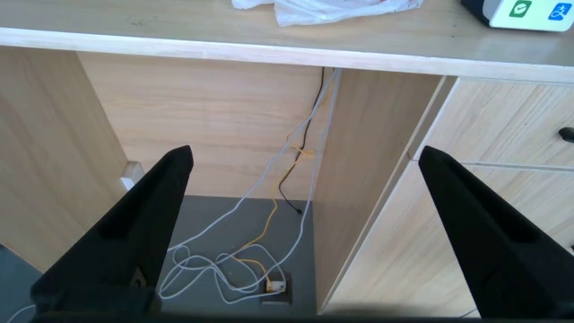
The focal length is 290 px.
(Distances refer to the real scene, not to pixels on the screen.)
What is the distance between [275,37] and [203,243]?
1.047m

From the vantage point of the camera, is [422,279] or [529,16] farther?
[422,279]

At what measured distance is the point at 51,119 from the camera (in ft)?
2.520

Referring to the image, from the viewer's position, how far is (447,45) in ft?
0.971

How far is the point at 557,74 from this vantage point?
0.951ft

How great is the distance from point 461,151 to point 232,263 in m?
0.949

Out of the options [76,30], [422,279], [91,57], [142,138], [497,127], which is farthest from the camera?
[142,138]

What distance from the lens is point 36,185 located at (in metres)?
0.696

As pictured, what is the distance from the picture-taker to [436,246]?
1.901 ft

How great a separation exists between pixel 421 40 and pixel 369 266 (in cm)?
50.0

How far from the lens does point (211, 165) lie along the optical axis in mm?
1181

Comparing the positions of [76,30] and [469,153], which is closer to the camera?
[76,30]

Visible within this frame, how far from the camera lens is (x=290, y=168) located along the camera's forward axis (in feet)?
3.827

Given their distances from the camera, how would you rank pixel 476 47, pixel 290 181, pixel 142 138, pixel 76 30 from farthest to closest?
pixel 290 181
pixel 142 138
pixel 476 47
pixel 76 30

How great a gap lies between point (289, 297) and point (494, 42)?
3.228ft

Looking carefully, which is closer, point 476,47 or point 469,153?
point 476,47

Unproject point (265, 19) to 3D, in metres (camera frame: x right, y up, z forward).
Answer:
(-0.020, 0.152, 0.306)

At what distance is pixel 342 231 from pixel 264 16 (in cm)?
53.2

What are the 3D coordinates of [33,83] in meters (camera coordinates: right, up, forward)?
(-0.601, 0.200, 0.709)

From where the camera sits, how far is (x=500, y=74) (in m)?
0.288

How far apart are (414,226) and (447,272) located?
0.819 feet

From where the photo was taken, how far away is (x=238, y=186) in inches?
49.97

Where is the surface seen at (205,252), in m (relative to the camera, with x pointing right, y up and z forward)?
(-0.310, -0.331, 1.158)
